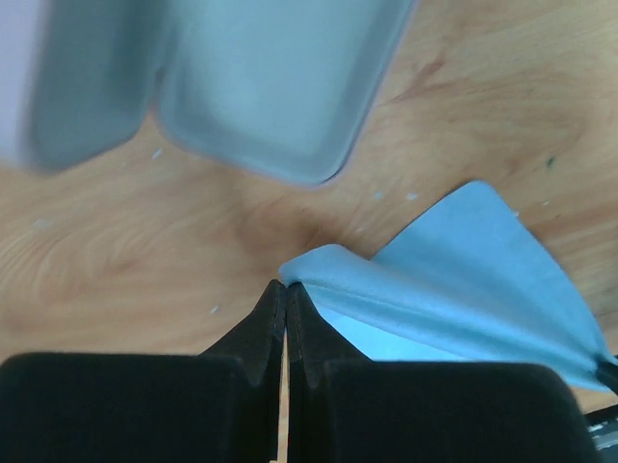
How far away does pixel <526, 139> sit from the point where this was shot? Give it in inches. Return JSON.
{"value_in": 6.7}
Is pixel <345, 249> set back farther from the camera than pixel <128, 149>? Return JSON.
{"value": true}
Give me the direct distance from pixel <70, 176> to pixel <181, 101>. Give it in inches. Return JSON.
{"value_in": 2.0}
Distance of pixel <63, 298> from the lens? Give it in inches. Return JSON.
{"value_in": 6.6}
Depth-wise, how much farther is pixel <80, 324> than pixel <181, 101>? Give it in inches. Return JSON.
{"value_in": 1.1}
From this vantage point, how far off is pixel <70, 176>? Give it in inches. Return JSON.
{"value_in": 5.9}
